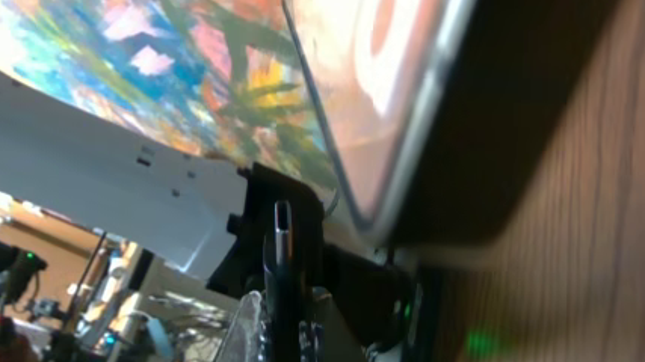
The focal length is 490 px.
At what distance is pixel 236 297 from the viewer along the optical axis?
0.303m

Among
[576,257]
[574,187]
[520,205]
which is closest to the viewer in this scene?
[576,257]

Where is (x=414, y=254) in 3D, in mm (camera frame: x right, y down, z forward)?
(68, 54, 380)

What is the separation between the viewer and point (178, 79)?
1278mm

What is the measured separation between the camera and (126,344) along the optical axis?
127.1 centimetres

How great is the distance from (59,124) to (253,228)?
0.127 metres

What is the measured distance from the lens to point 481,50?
0.470 metres

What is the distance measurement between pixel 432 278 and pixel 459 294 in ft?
0.070

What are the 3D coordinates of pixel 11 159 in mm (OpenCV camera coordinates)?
(-165, -11, 243)

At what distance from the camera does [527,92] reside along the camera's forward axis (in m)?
0.390

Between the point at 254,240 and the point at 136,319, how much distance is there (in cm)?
114.2

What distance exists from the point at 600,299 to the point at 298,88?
969 millimetres

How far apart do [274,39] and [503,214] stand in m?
0.794

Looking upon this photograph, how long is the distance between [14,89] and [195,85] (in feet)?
3.471

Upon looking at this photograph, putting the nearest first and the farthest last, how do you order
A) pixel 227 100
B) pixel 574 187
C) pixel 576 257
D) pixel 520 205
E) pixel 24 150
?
pixel 24 150 → pixel 576 257 → pixel 574 187 → pixel 520 205 → pixel 227 100

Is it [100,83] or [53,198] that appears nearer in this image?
[53,198]

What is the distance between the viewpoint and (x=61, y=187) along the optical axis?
0.840ft

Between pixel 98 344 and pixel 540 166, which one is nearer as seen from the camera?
pixel 540 166

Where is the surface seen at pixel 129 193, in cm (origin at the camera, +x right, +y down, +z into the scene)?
(-10.9, 0.7, 26.7)

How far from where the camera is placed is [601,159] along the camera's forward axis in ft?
1.013

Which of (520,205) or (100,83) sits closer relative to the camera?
(520,205)

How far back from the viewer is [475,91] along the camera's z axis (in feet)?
1.473

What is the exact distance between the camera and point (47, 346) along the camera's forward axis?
119.6 centimetres
